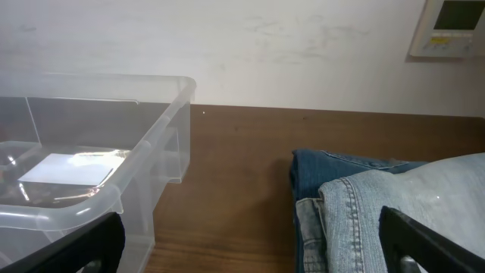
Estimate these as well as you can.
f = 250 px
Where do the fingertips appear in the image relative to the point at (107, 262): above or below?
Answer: above
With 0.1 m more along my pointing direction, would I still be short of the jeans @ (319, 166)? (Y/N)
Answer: Y
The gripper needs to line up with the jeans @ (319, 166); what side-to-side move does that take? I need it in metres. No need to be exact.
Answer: right 0.10 m
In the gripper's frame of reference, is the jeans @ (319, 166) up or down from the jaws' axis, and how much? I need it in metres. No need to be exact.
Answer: down 0.10 m
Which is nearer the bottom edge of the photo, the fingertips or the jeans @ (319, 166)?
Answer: the fingertips
